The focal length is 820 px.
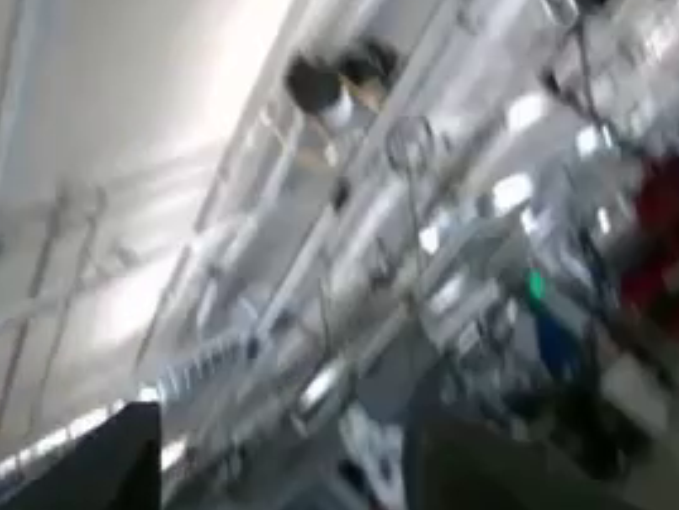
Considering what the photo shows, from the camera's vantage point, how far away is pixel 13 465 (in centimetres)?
440.7

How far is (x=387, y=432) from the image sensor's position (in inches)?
143.67

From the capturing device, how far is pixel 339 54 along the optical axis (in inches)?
156.74

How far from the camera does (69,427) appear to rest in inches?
190.06

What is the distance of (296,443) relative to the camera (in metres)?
5.893
